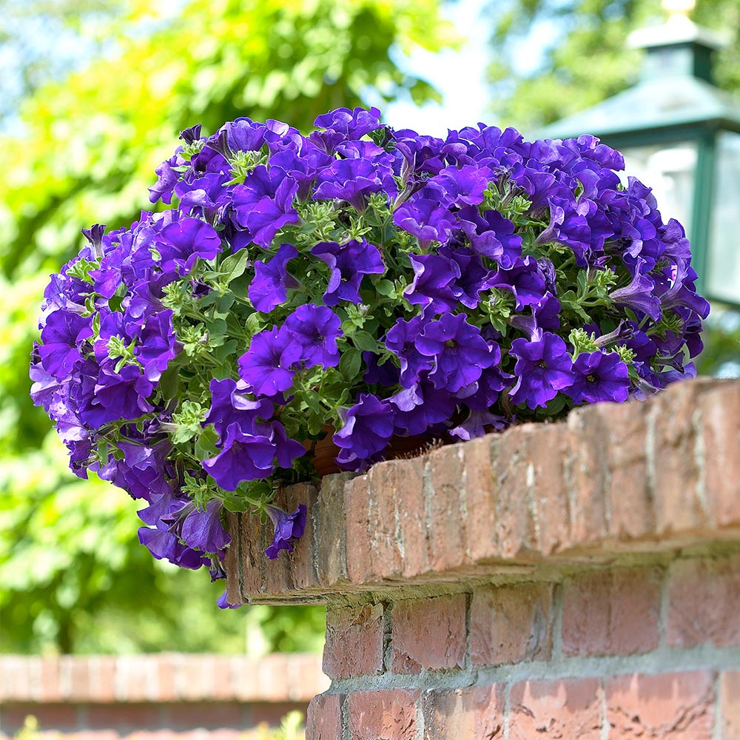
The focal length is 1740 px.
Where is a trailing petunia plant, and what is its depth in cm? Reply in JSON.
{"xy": [351, 310], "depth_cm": 142.6}
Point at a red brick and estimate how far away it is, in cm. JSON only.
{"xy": [676, 461], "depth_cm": 114.3}
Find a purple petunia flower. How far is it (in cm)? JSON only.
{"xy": [455, 351], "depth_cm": 143.3}
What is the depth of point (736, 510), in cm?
110.7
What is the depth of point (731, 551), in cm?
118.8
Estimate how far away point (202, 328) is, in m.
1.46
